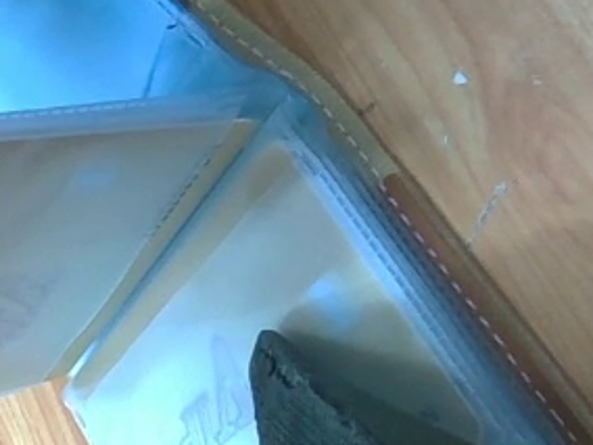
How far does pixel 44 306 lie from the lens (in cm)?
15.8

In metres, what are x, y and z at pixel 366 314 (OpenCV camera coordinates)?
(0.009, 0.013, 0.134)

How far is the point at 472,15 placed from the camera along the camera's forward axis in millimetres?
131

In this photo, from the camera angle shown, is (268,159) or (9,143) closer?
(9,143)

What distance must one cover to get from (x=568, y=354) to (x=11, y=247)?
80mm

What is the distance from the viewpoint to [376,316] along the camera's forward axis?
133 mm

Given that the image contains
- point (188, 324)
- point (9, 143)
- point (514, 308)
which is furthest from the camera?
point (188, 324)

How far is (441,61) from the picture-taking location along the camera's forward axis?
136 millimetres

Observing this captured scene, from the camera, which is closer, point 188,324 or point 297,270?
point 297,270

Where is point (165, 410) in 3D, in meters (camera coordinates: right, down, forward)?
(-0.024, 0.035, 0.168)

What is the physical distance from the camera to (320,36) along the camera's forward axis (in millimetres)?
147

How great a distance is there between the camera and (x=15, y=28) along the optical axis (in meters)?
0.165

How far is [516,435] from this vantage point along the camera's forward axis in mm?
127

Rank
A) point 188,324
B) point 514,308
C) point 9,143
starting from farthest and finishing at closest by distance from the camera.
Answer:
1. point 188,324
2. point 514,308
3. point 9,143

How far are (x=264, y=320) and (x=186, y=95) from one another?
0.128ft

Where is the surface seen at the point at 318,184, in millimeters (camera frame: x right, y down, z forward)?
(2, -5, 137)

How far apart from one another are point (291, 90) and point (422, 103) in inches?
0.75

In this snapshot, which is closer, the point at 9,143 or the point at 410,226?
the point at 9,143

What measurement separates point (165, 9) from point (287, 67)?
0.87 inches

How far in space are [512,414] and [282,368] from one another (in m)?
0.030

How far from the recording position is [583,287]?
0.130 metres

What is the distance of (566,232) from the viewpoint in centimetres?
13.0
